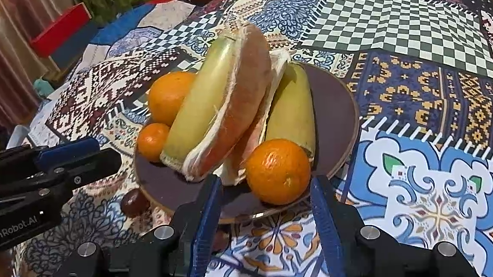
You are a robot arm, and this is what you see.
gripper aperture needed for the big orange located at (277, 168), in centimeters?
about 3.6 centimeters
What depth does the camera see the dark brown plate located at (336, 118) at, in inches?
about 7.8 inches
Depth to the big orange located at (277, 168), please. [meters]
about 0.137 meters
